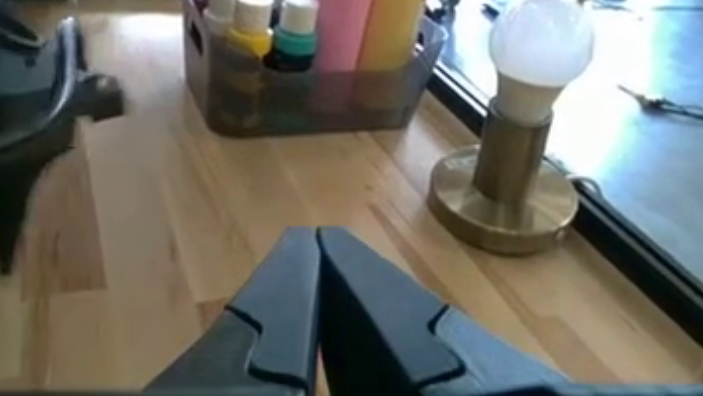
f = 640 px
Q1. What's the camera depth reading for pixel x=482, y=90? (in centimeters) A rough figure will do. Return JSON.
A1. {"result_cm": 59}

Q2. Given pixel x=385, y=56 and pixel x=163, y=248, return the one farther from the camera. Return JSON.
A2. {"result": "pixel x=385, y=56"}

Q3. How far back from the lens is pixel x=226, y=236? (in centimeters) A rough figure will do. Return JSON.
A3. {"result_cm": 39}

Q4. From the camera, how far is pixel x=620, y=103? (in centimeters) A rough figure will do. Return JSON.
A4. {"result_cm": 285}

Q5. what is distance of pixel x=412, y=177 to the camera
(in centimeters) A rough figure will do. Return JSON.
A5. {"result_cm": 49}

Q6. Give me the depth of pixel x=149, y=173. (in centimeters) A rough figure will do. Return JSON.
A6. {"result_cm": 42}

